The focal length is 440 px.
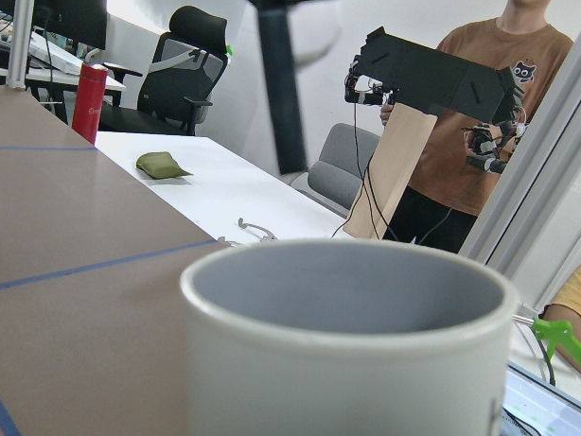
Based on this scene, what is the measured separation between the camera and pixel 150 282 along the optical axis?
59.9 centimetres

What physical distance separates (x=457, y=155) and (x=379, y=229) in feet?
1.457

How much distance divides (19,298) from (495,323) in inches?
20.87

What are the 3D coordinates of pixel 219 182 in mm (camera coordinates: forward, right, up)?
(1333, -218, 110)

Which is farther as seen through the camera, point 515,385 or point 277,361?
point 515,385

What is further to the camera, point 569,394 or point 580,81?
point 569,394

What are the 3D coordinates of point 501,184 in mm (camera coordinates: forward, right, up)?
(459, 223, 35)

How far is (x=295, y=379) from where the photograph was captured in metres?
0.096

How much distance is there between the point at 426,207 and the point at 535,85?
521 millimetres

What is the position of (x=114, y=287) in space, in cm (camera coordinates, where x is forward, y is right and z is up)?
(56.6, -22.7, -8.9)

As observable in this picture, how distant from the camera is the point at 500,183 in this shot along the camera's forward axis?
18.13 inches

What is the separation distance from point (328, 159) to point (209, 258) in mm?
2414

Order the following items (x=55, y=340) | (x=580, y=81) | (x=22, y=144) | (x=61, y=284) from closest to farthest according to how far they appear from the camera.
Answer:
(x=580, y=81) → (x=55, y=340) → (x=61, y=284) → (x=22, y=144)

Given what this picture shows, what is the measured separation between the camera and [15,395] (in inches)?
15.24

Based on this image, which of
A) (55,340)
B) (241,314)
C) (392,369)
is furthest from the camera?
(55,340)

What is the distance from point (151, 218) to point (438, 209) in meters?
1.080

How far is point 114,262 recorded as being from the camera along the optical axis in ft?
2.019

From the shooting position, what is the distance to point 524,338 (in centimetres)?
105.3

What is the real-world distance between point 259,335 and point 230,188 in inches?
48.60

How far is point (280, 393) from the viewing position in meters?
0.098

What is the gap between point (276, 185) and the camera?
58.20 inches

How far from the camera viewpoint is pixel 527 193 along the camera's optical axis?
17.54 inches

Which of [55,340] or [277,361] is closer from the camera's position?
[277,361]
